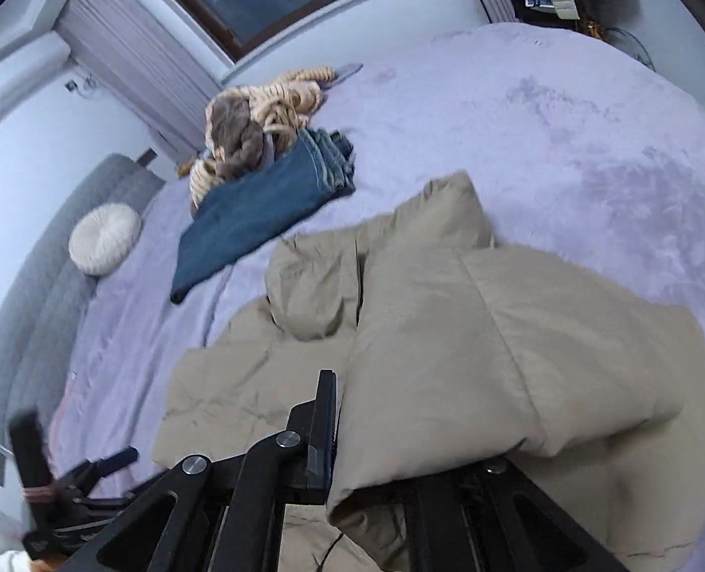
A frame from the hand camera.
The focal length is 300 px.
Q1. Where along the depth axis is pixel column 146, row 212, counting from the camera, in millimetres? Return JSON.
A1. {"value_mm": 1263}

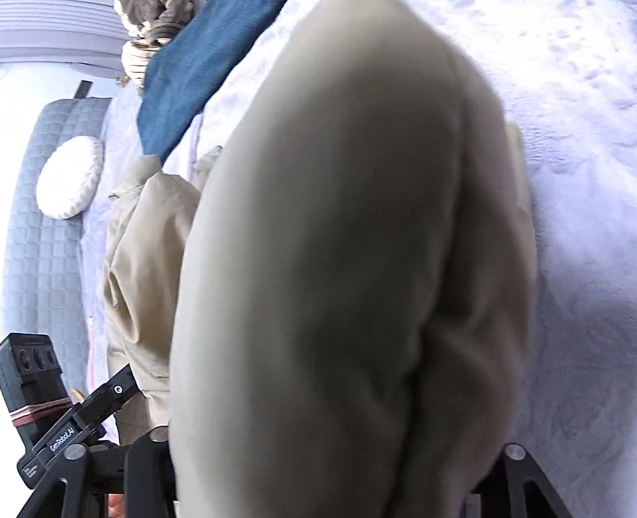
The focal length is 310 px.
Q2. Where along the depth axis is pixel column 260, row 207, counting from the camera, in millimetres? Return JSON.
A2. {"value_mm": 53}

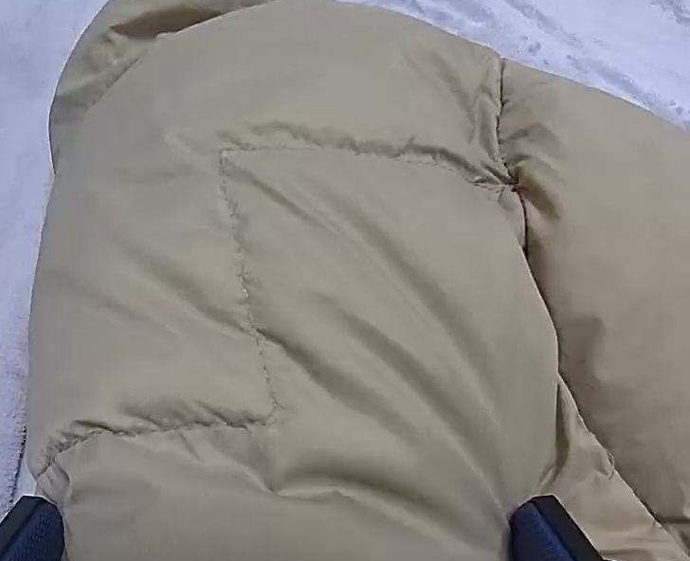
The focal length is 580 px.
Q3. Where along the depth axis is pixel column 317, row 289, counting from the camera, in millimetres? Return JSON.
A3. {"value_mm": 96}

